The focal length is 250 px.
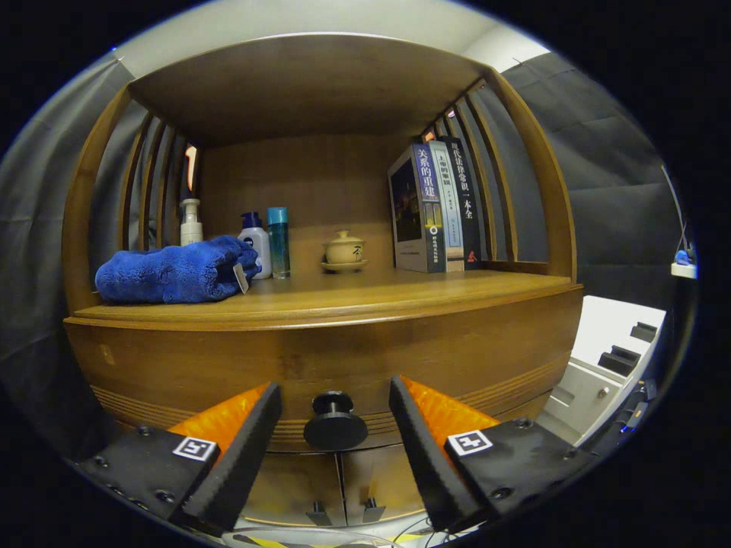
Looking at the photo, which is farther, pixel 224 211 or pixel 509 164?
pixel 509 164

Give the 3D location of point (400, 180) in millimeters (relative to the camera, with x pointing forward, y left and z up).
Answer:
(484, -79, 228)

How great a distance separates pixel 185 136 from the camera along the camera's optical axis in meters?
0.382

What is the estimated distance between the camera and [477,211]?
1.376 feet

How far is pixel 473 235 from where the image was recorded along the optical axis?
41.0cm

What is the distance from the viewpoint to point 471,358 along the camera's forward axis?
19.3 cm

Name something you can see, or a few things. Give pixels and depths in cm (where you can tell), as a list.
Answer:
- countertop (371, 293)
- drawer (327, 358): 16.9 cm

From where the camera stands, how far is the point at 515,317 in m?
0.199

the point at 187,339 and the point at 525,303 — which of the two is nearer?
the point at 187,339

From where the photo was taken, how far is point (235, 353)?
0.157m

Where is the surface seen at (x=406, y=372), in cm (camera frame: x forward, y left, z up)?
(18.1, -3.5, -9.0)

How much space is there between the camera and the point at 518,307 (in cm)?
19.9

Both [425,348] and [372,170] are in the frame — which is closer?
[425,348]

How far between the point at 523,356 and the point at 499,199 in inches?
11.04

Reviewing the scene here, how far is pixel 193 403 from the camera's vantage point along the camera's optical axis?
0.150 metres

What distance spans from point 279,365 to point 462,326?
149 mm

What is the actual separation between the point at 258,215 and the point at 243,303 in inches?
13.83

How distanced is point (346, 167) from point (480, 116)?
1.205ft
